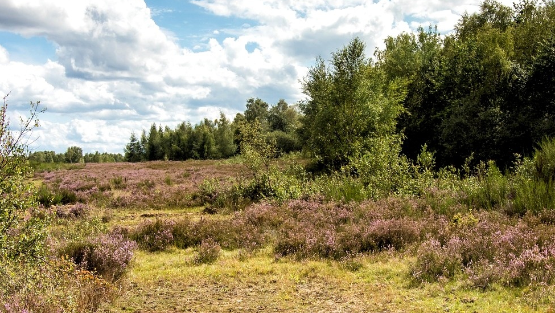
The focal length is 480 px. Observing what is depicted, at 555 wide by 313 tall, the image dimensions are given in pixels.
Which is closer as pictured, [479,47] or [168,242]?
[168,242]

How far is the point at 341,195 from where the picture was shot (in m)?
15.8

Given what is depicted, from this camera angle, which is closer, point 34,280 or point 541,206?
point 34,280

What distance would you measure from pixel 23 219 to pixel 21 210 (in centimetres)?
35

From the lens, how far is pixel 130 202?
20.6m

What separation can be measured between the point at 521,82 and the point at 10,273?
101 ft

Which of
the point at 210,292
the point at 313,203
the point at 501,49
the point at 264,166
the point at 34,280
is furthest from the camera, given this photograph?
the point at 501,49

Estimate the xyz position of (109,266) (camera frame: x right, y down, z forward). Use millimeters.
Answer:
(-3241, 2173, 9572)

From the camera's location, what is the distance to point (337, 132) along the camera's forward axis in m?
33.4

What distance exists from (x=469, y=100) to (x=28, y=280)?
31527 millimetres

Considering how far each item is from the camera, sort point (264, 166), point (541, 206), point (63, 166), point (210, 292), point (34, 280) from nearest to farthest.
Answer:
point (34, 280)
point (210, 292)
point (541, 206)
point (264, 166)
point (63, 166)

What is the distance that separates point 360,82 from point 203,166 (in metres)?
17.4

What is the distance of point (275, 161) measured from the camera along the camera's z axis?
26.2m

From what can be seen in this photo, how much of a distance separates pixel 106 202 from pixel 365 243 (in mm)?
13591

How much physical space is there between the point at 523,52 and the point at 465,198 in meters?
30.4

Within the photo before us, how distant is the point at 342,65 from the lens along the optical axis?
33896mm

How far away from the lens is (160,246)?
12179mm

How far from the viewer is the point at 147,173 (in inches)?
1428

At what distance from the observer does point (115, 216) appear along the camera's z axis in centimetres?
1748

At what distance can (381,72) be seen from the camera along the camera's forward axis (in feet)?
125

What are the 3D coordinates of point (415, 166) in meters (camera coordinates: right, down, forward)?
(5.13, 0.40, 17.16)

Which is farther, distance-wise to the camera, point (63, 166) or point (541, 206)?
point (63, 166)

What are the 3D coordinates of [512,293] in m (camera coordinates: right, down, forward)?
(3.64, 2.11, 6.90)
